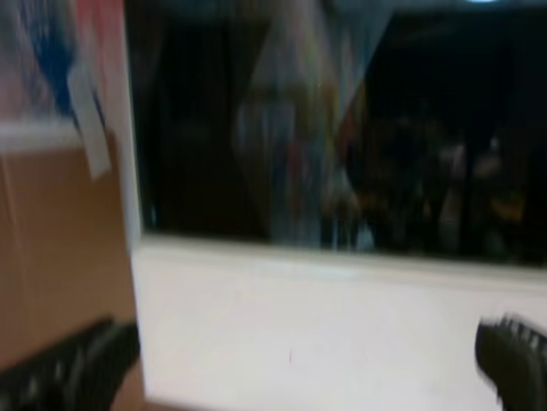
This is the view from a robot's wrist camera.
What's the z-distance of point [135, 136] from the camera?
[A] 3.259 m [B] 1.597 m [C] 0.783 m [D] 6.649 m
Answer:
C
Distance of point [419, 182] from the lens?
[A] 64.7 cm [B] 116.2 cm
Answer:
A
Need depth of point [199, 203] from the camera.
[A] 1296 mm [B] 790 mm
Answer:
B
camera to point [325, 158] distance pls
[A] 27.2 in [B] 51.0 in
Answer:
A
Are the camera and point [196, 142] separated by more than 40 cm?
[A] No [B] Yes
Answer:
B
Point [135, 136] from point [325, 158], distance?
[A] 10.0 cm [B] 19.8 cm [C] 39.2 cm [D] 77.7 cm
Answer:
C
